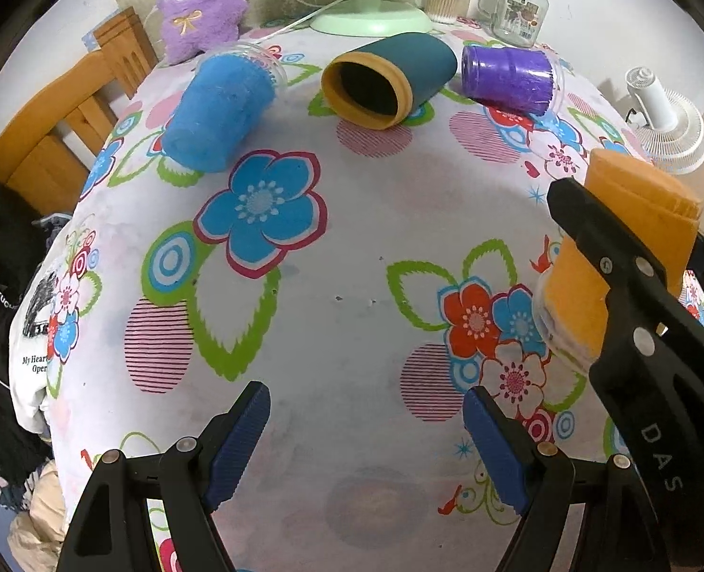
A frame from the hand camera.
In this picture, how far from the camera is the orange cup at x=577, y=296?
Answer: It's about 92 millimetres away.
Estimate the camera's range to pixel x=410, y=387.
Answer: 133 millimetres or so.
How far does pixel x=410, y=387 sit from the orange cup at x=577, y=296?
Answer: Roughly 88 millimetres.
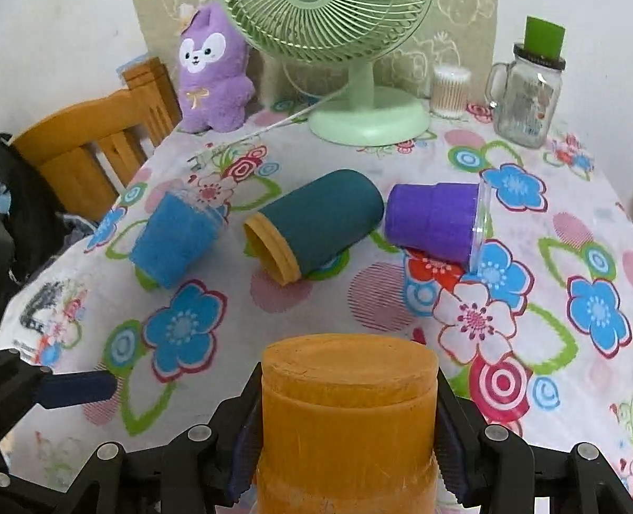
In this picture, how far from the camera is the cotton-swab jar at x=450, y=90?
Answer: It's about 402 millimetres away.
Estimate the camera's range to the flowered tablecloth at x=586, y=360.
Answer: 186 millimetres or so.
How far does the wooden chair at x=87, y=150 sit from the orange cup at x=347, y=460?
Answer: Roughly 892 millimetres.
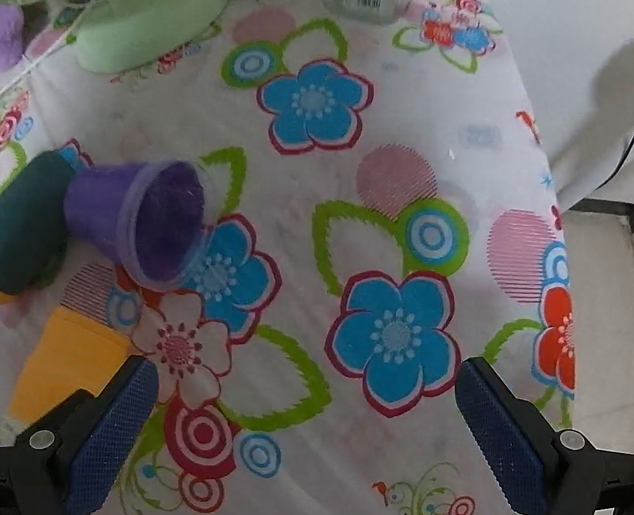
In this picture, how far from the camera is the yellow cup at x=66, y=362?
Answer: It's about 169 millimetres away.
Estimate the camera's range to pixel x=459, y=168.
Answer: 246 millimetres or so.
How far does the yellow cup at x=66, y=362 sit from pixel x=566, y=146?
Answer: Roughly 904 millimetres.
